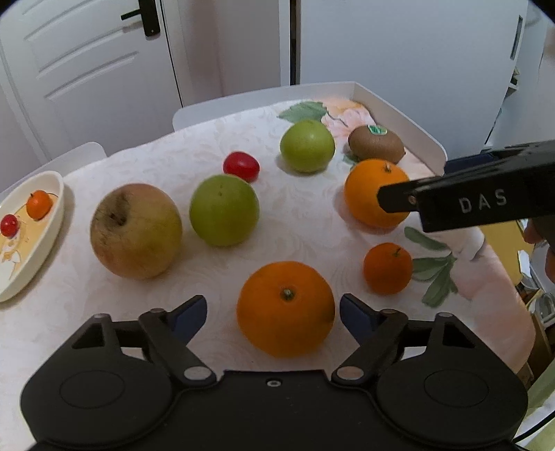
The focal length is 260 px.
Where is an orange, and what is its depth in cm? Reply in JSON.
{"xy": [286, 306], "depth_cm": 12.5}
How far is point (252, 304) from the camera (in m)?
0.129
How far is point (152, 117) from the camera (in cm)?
101.0
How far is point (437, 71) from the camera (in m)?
0.421
